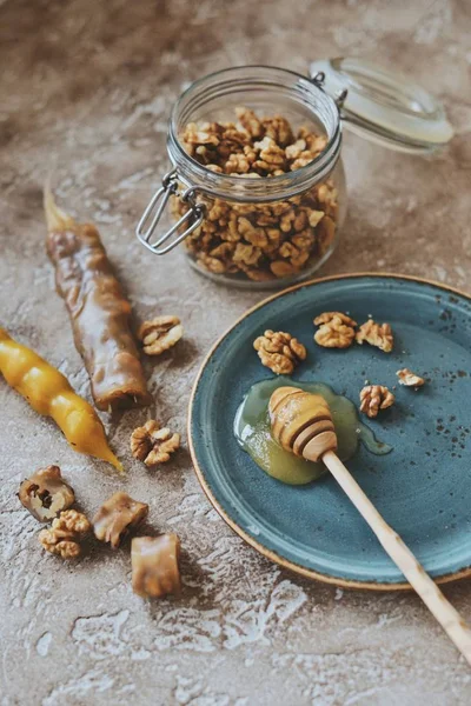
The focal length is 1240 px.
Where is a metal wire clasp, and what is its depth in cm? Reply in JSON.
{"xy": [158, 212], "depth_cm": 65.5}
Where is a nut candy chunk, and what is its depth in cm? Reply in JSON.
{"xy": [94, 310], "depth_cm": 66.7}
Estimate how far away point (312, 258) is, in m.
0.686
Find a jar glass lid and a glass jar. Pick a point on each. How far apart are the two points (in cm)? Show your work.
Jar glass lid: at (384, 105), depth ≈ 70.1 cm
Glass jar: at (276, 165), depth ≈ 65.6 cm
Gap in the image plane ≈ 7.5 cm
Depth gap = 70.1 - 65.6 = 4.5 cm
Straight-line distance = √(gap in the image plane² + depth gap²) = √(7.5² + 4.5²) = 8.7 cm
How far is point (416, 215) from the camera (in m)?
0.723
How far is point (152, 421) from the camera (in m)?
0.638
